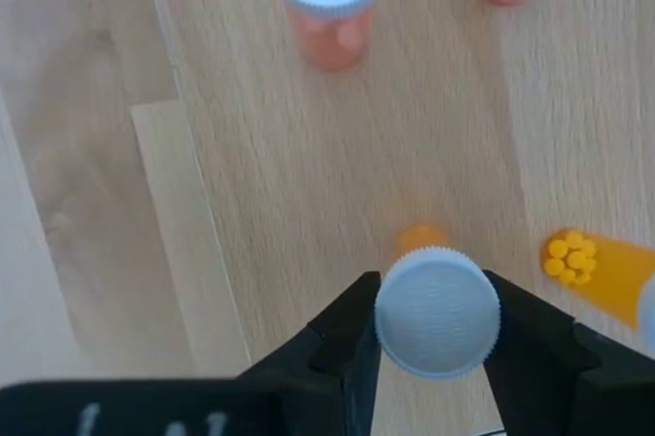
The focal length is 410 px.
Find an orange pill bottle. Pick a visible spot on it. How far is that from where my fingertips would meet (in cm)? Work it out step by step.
Where the fingertips would meet: at (424, 294), depth ≈ 10.9 cm
Orange pill bottle: at (438, 309), depth ≈ 8.3 cm
Forward = object depth - fingertip depth = 8.3 - 10.9 = -2.6 cm
Right of the fingertips ≈ 0.0 cm
Down from the fingertips ≈ -0.1 cm
Total distance = √(forward² + right² + down²) = √((-2.6)² + 0.0² + (-0.1)²) = 2.6 cm
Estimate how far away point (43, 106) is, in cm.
15.9
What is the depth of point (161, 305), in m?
0.171
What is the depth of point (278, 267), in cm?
13.6
